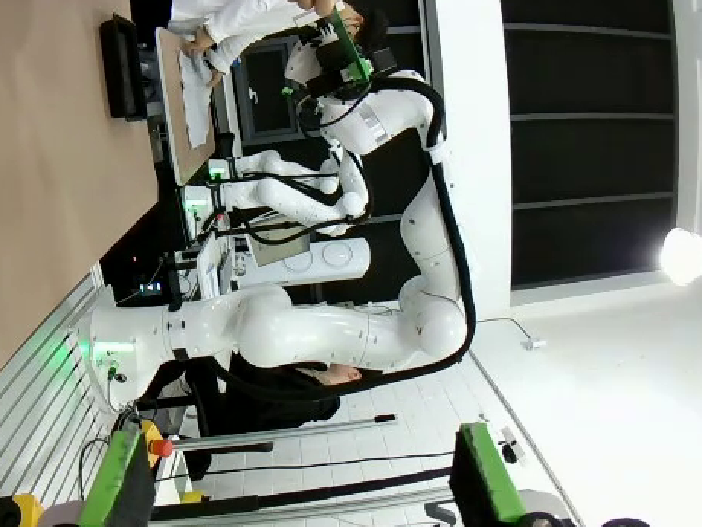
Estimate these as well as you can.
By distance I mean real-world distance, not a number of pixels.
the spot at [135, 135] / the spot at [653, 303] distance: 5.710 meters
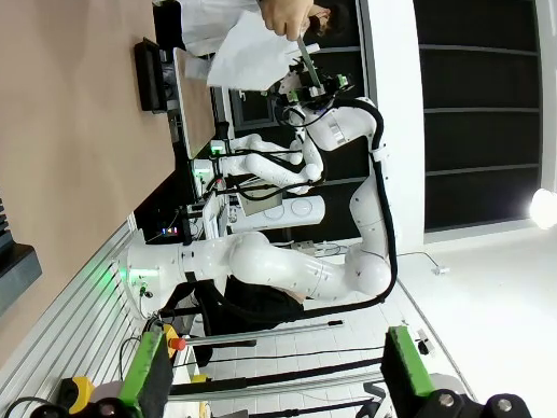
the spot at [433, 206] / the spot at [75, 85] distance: 5.475 meters
